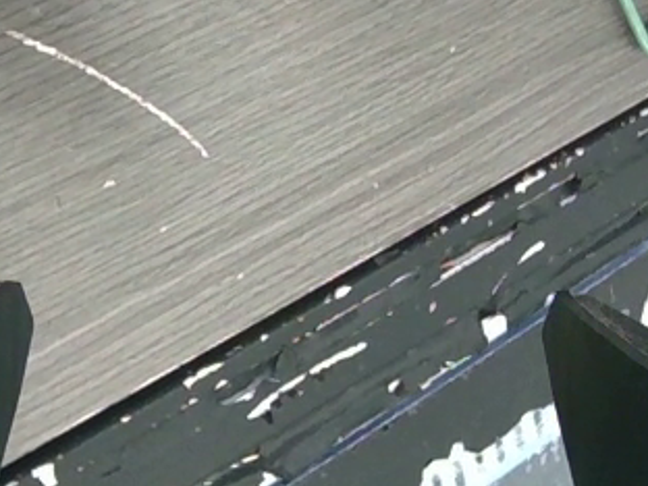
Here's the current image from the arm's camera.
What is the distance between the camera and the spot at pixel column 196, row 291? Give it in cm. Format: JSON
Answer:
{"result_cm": 28}
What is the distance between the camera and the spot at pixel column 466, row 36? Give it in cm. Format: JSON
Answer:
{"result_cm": 30}
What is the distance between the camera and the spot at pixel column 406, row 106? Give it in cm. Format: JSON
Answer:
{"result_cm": 30}
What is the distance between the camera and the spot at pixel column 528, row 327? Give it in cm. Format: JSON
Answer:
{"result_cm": 37}
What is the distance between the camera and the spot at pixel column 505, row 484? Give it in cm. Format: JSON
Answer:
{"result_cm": 39}
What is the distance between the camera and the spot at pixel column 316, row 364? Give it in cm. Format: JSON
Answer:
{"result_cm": 32}
